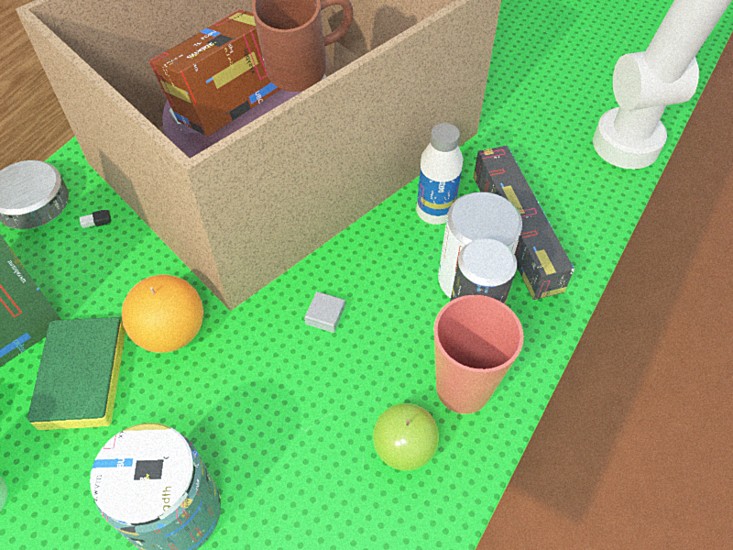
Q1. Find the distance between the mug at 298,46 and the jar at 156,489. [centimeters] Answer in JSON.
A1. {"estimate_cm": 41.9}

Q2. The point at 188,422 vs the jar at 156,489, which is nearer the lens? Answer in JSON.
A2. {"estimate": "jar at 156,489"}

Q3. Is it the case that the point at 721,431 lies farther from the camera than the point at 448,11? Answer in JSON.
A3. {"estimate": true}

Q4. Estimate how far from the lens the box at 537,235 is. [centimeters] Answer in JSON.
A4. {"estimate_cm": 74.4}

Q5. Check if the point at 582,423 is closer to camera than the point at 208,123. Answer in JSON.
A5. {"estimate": false}

